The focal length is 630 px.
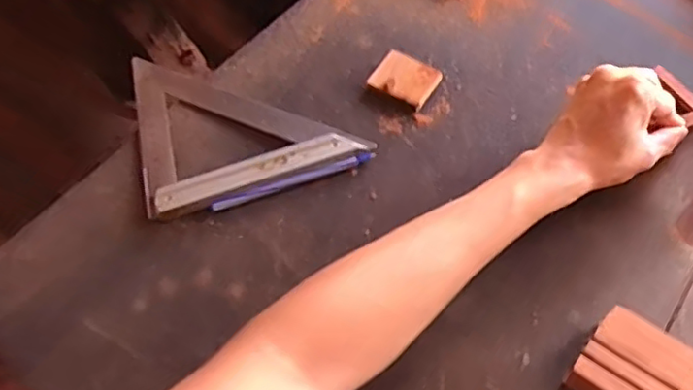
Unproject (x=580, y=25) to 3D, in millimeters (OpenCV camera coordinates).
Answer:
(221, -160, 563)

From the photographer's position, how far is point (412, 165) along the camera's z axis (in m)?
0.540

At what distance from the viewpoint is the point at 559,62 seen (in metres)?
0.551

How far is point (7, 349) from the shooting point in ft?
1.807

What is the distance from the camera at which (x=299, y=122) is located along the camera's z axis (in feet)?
1.908

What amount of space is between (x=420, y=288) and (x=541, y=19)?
321 mm

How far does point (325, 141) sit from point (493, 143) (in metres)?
0.143

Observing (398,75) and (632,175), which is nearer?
(632,175)

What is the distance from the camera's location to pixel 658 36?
1.763 ft

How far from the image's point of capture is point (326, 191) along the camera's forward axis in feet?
1.784

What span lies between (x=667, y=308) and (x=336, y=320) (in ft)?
0.811

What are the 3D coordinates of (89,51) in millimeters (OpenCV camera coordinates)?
(-477, -277, 1393)

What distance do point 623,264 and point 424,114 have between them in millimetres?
219

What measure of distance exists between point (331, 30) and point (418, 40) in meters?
0.087

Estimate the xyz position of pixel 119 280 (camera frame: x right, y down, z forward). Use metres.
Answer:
(-0.168, 0.068, 0.540)

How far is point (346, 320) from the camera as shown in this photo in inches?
15.07

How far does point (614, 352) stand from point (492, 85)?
278 mm

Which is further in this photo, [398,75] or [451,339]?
[398,75]

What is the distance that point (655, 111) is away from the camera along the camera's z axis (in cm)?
44.8

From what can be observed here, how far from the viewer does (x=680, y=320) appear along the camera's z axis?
0.418m
